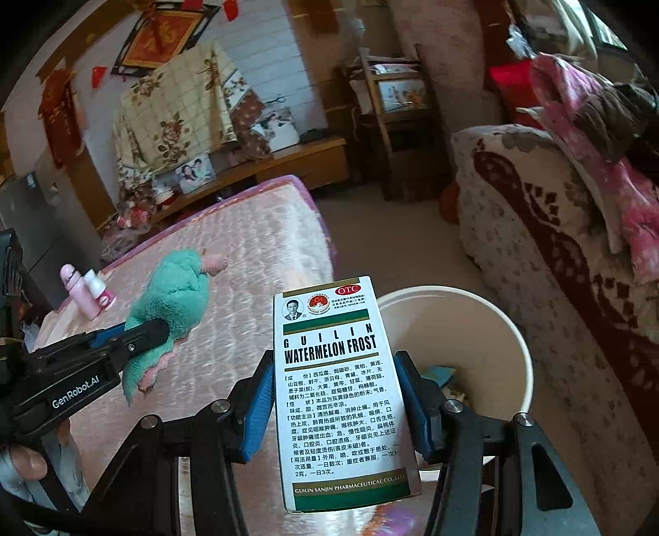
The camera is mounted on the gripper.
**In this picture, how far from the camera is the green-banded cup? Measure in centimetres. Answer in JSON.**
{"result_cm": null}

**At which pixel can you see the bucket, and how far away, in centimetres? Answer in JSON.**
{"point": [486, 326], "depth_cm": 31.3}

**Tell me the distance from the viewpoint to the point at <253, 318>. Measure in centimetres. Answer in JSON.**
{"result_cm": 28.7}

